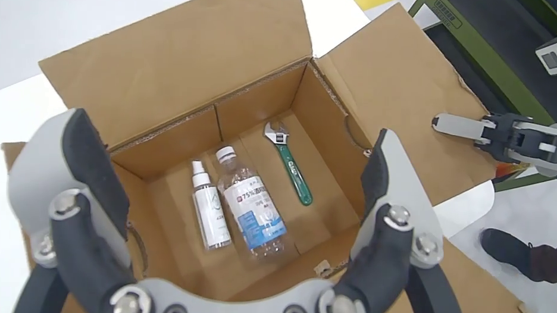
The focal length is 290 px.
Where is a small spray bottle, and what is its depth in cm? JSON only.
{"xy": [207, 207], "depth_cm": 40.5}
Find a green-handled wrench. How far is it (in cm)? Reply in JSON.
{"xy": [290, 160], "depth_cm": 44.4}
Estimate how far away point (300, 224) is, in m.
0.417
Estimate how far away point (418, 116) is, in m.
0.322
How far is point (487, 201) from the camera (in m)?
0.471
